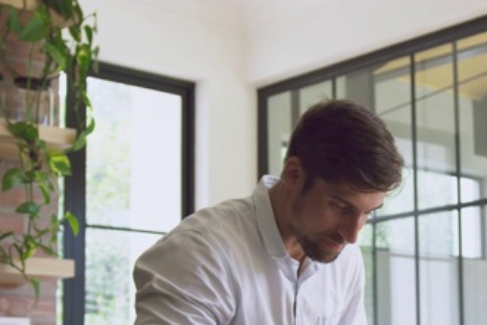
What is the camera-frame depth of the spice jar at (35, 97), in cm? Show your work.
Edge pixels: (35, 77), (35, 123)
Physical size parallel to the image plane ≈ 13.8 cm
Size in pixels = 123 - 77 = 46 px
Focal length ≈ 1030 px
Depth = focal length × physical size / size in pixels = 1030 × 13.8 / 46 = 309.0 cm
